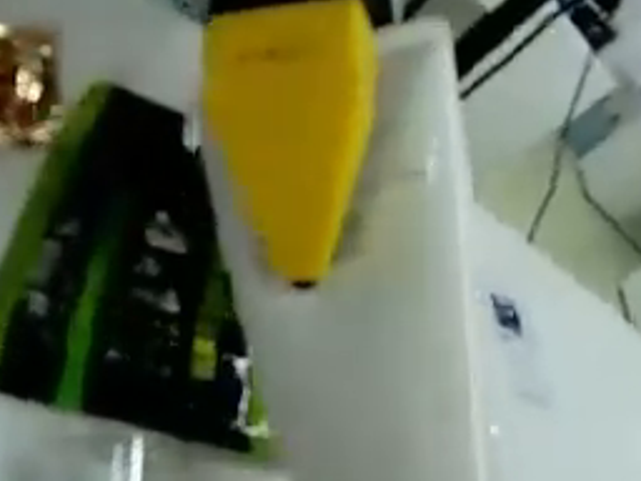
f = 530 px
Need depth of the flat green-and-black box located at (108, 284) from the camera. Round it.
Answer: Depth: 6 inches.
Which is the more faraway one, the point at (582, 219) or the point at (164, 276)?
Answer: Probably the point at (582, 219).
between the point at (497, 78) and the point at (369, 96) which is further from camera
Answer: Farther: the point at (497, 78)
Which is closer: the point at (148, 219), the point at (279, 377)?
Answer: I'd say the point at (279, 377).
